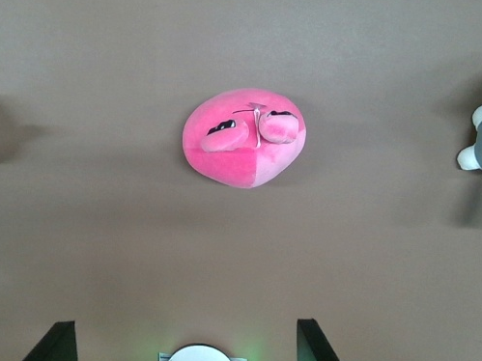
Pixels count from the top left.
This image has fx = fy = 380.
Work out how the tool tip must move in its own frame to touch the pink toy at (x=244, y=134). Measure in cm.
5.5 right, 9.3 up, 32.0 forward
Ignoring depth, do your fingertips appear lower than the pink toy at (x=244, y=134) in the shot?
yes
